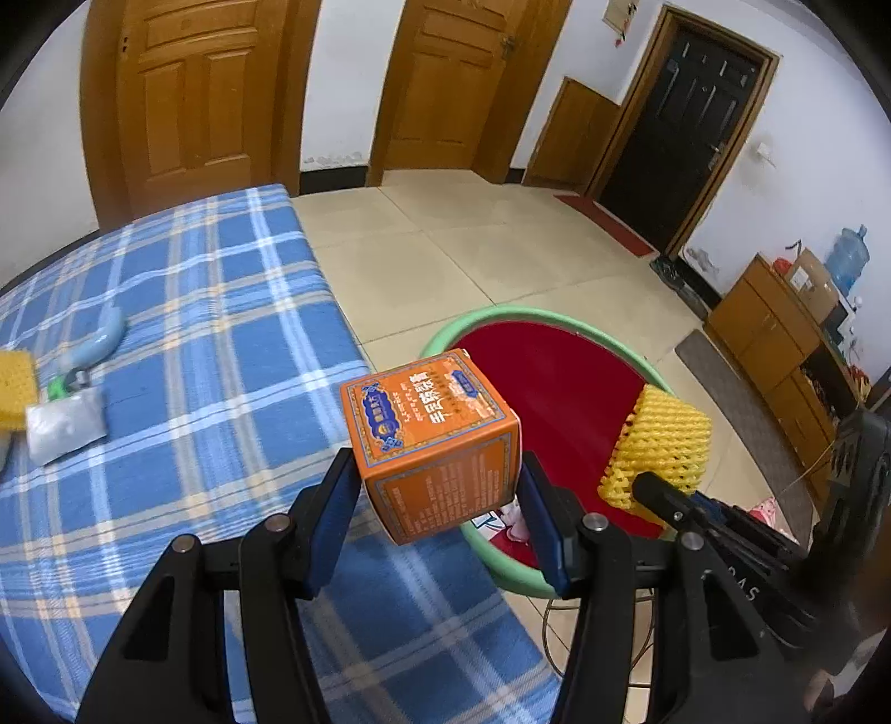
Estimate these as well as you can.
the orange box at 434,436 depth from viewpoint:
9.3 cm
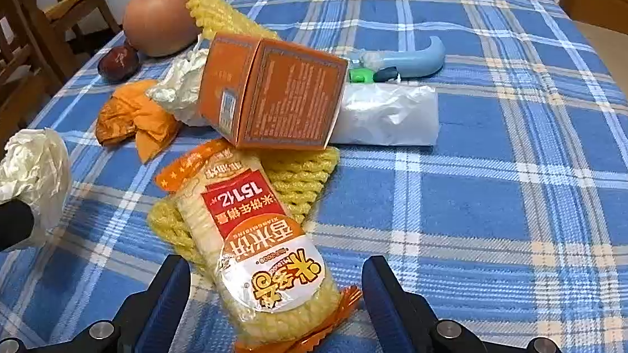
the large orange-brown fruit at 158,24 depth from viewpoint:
26.9 cm
